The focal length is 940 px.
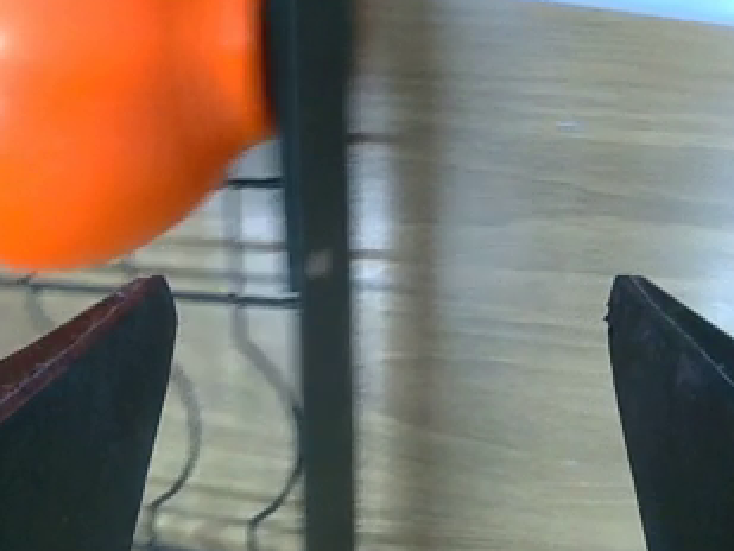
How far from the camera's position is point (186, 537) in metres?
0.35

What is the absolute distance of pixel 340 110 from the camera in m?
0.23

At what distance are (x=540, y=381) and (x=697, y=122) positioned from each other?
91mm

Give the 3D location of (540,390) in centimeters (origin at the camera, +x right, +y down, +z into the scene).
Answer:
(5.3, 3.5, 28.6)

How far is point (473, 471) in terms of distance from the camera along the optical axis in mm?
303

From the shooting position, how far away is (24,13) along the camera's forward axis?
169 mm

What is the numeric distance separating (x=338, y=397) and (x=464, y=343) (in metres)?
0.05

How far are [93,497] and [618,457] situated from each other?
0.20 m

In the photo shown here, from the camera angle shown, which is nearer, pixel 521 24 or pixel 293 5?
pixel 293 5

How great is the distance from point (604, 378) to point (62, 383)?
0.20 metres

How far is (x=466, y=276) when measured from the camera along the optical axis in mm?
280

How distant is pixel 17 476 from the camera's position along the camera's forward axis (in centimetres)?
9.8

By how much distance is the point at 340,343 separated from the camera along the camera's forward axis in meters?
0.25

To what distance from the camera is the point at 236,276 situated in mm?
303

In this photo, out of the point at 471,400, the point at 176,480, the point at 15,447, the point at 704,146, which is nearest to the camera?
the point at 15,447

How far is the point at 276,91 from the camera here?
0.20 meters

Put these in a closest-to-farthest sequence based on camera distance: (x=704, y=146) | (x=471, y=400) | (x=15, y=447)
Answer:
(x=15, y=447) < (x=704, y=146) < (x=471, y=400)

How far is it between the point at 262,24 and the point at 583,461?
0.17 metres

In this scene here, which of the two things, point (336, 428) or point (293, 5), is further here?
point (336, 428)

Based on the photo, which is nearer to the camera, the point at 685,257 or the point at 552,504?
the point at 685,257

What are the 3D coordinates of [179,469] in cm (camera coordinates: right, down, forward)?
(-6.5, 6.6, 33.7)

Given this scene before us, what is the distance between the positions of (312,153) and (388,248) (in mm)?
72

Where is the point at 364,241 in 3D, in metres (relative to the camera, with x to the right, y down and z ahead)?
(0.000, -0.011, 0.285)
